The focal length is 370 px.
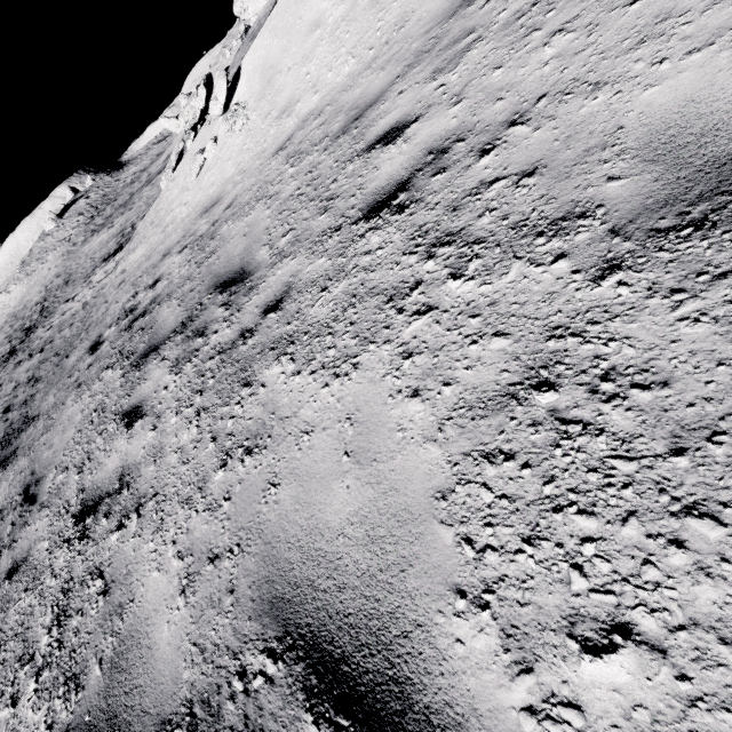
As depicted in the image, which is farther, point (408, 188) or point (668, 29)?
point (408, 188)

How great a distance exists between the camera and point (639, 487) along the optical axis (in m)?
1.18

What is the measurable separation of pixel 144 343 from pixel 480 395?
5309 mm

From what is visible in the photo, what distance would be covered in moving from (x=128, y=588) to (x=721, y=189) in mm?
4036

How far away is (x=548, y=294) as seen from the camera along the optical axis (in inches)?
67.4

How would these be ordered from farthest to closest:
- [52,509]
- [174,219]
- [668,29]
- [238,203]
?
[174,219]
[238,203]
[52,509]
[668,29]

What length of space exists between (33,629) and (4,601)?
110cm

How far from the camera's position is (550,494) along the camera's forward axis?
4.33ft

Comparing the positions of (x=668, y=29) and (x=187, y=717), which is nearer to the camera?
(x=187, y=717)

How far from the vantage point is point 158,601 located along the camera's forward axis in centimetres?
236

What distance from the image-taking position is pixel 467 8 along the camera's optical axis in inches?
153

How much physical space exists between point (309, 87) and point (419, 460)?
6999 mm

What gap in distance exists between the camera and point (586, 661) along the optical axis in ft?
3.50

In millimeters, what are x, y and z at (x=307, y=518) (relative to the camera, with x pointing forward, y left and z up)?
(1970, 317, -822)

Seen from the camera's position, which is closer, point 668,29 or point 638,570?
point 638,570

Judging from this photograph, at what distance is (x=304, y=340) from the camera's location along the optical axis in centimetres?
283

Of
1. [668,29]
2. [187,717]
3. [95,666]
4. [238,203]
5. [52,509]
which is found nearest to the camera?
[187,717]

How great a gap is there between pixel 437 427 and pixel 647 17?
2735 millimetres

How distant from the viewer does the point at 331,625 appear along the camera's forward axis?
5.25 ft

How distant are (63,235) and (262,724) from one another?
74488mm

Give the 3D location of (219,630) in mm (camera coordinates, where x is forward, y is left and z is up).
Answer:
(1956, 785, -1415)

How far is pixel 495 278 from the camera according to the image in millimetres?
1951

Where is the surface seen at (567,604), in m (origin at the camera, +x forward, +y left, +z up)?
(1.15, -0.63, -0.75)
